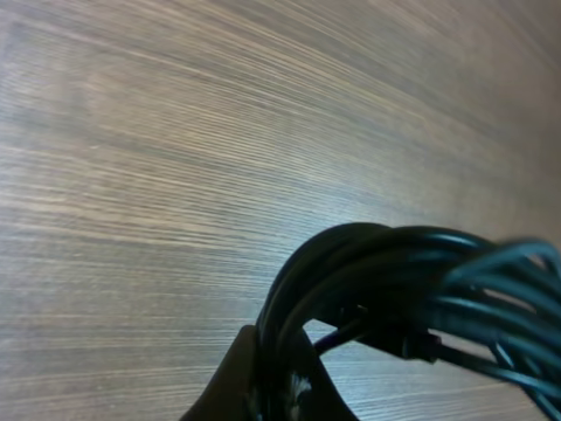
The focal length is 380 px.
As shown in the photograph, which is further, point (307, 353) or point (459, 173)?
point (459, 173)

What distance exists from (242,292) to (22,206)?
0.141 metres

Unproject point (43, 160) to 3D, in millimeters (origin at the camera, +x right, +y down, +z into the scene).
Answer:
(-125, -26, 197)

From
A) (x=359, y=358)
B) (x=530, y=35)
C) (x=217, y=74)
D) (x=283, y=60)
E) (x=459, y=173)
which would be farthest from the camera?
(x=530, y=35)

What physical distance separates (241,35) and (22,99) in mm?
133

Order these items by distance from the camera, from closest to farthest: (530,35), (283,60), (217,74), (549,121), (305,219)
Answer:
(217,74) → (283,60) → (305,219) → (530,35) → (549,121)

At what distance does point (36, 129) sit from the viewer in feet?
0.638

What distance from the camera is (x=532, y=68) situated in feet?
1.378

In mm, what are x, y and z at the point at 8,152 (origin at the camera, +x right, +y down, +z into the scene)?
(-138, -29, 189)

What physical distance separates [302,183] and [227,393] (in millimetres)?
226

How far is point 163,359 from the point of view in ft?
0.786

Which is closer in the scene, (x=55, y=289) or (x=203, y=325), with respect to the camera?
(x=55, y=289)

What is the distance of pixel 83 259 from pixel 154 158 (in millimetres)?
70

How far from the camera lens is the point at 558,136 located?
0.461 m

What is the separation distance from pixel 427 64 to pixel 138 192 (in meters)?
0.268

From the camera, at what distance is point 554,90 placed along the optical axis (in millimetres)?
447

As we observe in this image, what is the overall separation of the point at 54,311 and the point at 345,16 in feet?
0.913

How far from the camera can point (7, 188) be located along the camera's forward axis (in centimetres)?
19.0

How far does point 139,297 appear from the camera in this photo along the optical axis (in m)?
0.229

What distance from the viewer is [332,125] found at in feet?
0.950

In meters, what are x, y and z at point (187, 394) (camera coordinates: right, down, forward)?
(-0.062, 0.123, 0.250)

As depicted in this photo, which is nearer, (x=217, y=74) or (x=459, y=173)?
(x=217, y=74)

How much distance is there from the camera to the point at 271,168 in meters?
0.267
